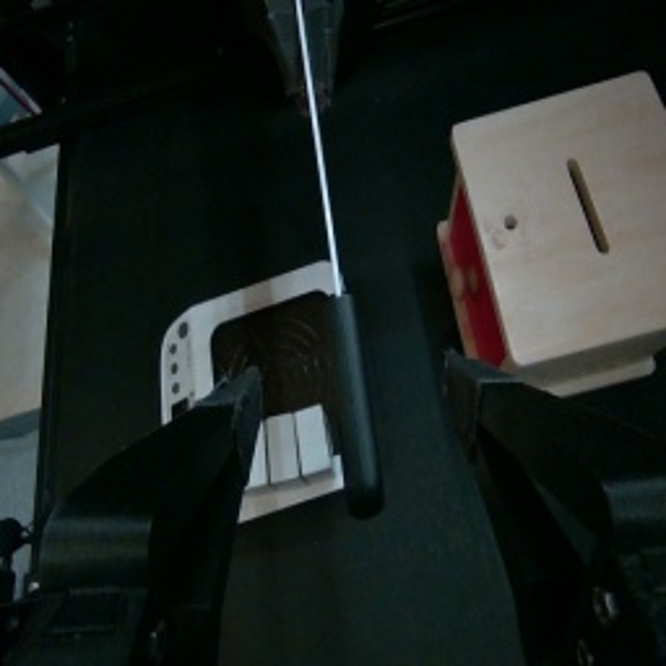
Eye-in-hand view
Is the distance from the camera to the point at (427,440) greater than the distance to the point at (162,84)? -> No
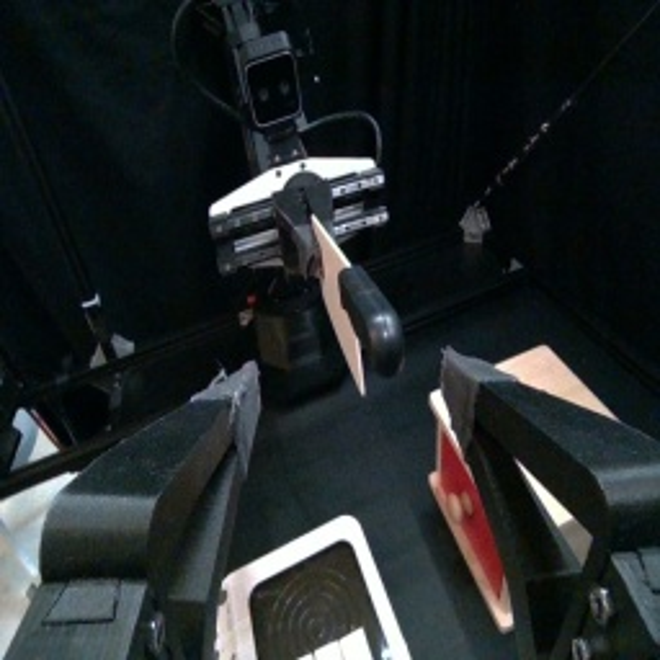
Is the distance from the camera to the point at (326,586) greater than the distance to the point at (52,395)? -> No
